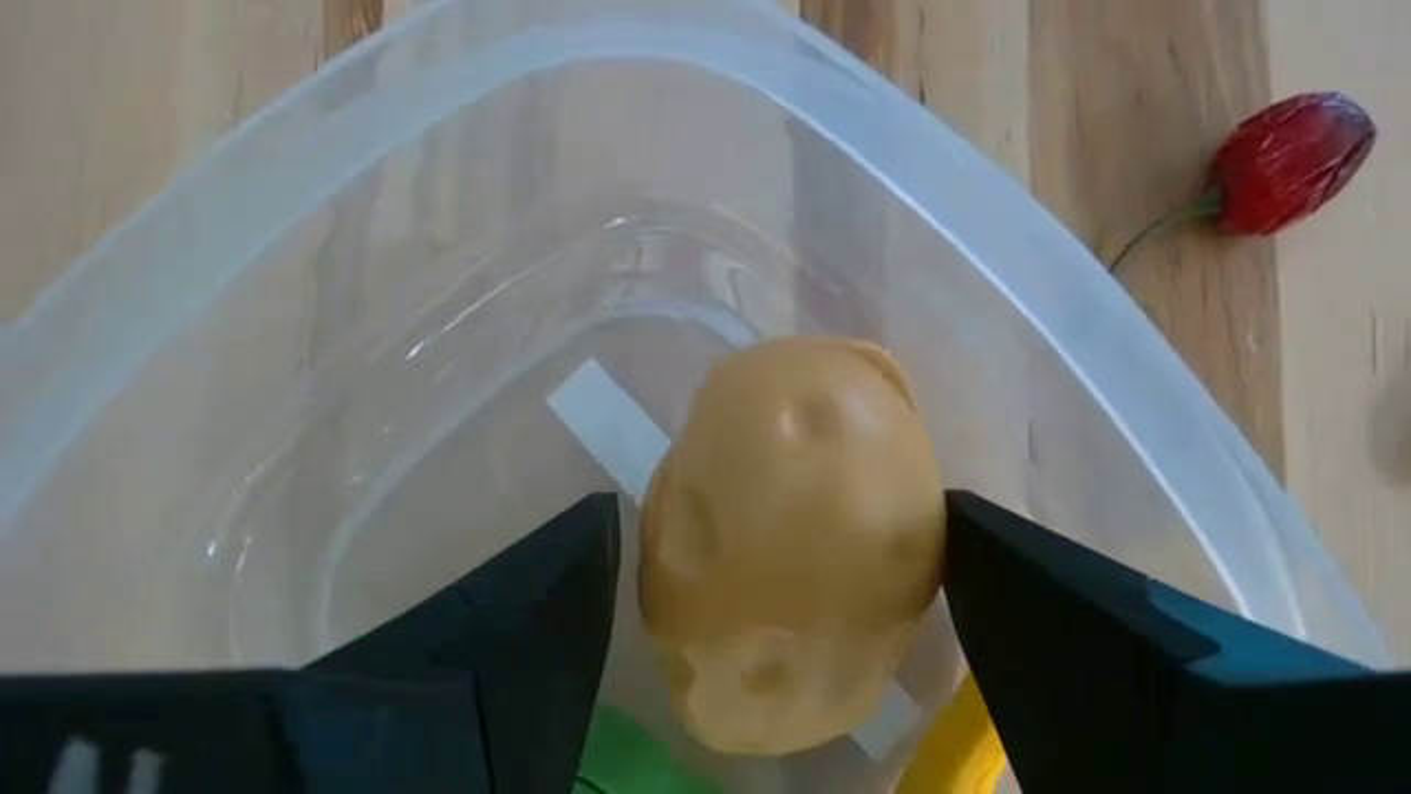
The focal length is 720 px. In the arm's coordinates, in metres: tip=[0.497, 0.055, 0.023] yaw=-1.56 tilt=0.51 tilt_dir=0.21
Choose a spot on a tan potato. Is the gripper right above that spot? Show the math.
Tan potato: at (796, 508)
Spot straight below the gripper: (785, 521)
Error right in the picture ~ 0.002 m
Error up in the picture ~ 0.003 m
Picture right, in the arm's axes = (cos(yaw), sin(yaw)) = (cos(-1.56), sin(-1.56)) = (0.011, -1.000)
Picture up, in the arm's axes = (-sin(yaw), cos(yaw)) = (1.000, 0.011)
Move = error right * picture right + error up * picture up = 0.002 * (0.011, -1.000) + 0.003 * (1.000, 0.011) = (0.003, -0.002) m
New position = tip + move = (0.497, 0.055) + (0.003, -0.002) = (0.500, 0.053) m
Distance to move = sqrt(0.003**2 + (-0.002)**2) = 0.004 m
Lined up (within 0.02 m)? 0.004 < 0.02, so yes
